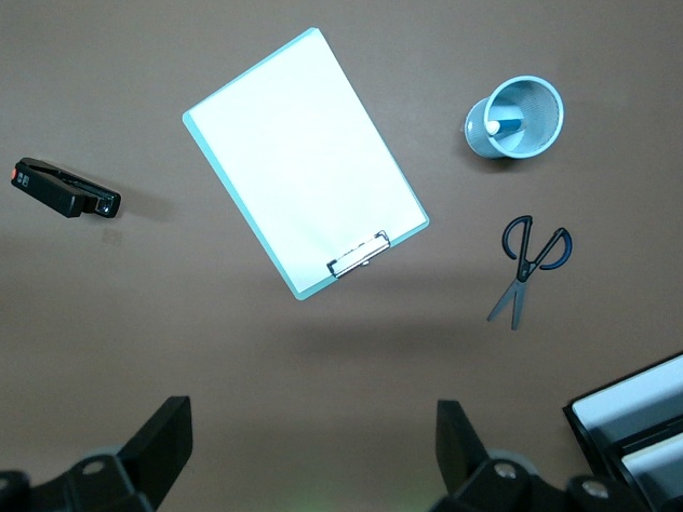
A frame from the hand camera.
Q1. Range to point (x=101, y=254)? A rough figure will do.
A1. 62 centimeters or so.

Q2. Where in the image can you see a clipboard?
A2. (x=303, y=158)

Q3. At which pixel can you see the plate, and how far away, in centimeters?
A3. I can't tell, because I don't see any plate.

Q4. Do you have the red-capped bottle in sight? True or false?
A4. false

